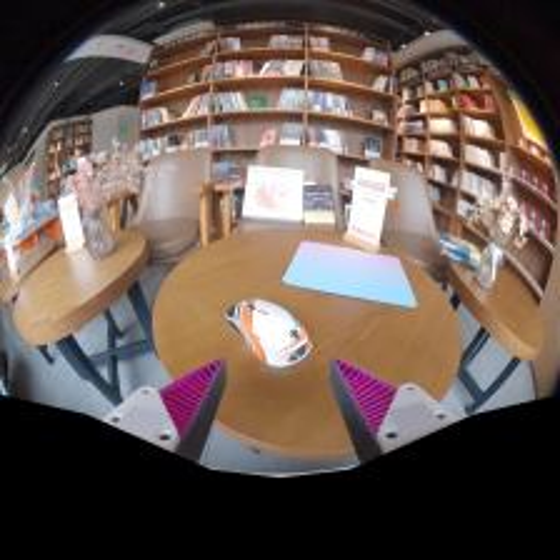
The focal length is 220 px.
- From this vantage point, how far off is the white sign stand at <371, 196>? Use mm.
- 500 mm
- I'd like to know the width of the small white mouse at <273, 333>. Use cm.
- 6.7 cm
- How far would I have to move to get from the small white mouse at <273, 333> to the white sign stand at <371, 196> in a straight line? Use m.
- 0.443 m
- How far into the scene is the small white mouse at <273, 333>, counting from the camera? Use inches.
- 9.9 in
